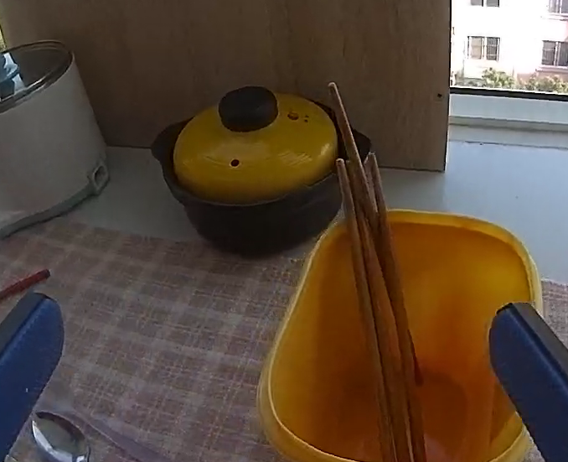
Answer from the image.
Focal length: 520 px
what is distance of the spot at pixel [17, 72] to the camera
Report lengths in cm.
47.5
What depth does the camera see the spot at pixel [524, 211] at? Report lengths in cm.
45.2
What's nearer the camera in this picture, the spot at pixel [476, 397] or the spot at pixel [162, 381]?
spot at pixel [476, 397]
Checking: how far is the spot at pixel [476, 397] from the spot at pixel [17, 72]? Report lengths in cm.
51.9
Depth reading at the spot at pixel [240, 334]? Report lengths in cm.
39.8
Depth estimate for the spot at pixel [487, 196], please. Report lengths in cm.
47.5
